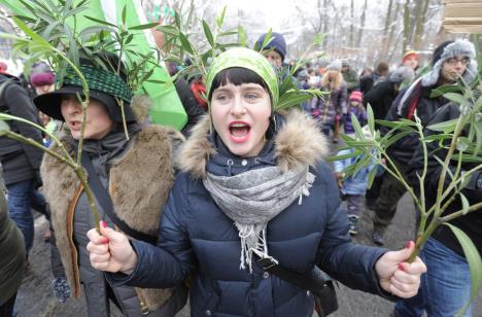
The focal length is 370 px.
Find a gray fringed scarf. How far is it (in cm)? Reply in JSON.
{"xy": [256, 202], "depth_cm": 92.5}
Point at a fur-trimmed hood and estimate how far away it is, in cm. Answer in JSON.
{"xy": [286, 142], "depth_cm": 97.5}
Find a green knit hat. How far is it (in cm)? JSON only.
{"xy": [246, 63], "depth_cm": 93.1}
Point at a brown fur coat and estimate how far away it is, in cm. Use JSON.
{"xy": [126, 194], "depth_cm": 108.3}
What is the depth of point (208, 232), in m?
0.985
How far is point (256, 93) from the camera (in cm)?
94.3
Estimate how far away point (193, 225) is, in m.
0.991
